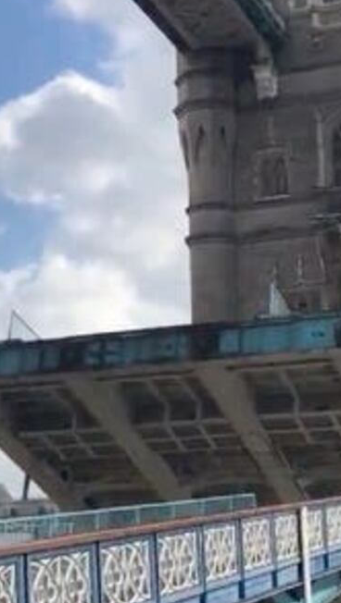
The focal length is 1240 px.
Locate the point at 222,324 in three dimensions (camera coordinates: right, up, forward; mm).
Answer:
(1077, -467, 25431)

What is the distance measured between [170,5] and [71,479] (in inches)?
708

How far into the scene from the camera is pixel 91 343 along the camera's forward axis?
26353 mm

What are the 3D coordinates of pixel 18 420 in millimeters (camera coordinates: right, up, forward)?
(-3589, -2829, 29656)

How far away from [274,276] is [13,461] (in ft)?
49.4

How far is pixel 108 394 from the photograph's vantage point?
27603 millimetres

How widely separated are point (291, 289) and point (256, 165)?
4.70m

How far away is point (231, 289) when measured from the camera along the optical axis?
142 feet

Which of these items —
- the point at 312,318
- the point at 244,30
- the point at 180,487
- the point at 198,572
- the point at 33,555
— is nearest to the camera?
the point at 33,555

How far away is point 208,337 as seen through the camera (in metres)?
25.6

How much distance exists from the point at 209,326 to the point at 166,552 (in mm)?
10844

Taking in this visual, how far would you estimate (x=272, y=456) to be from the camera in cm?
2919

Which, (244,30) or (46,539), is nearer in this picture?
(46,539)

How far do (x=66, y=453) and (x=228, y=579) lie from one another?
1432cm

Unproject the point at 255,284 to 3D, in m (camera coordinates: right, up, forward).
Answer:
(2.96, 0.60, 43.19)

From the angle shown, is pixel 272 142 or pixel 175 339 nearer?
pixel 175 339

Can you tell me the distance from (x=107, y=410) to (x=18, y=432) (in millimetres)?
2905

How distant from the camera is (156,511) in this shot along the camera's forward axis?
1795 centimetres

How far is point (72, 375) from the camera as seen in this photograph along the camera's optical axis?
87.5 feet

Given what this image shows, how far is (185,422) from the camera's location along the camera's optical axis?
93.1 feet

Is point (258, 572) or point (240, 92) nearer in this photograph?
point (258, 572)

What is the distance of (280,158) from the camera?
143 ft

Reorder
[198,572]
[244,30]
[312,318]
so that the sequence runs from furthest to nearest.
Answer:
[244,30] → [312,318] → [198,572]
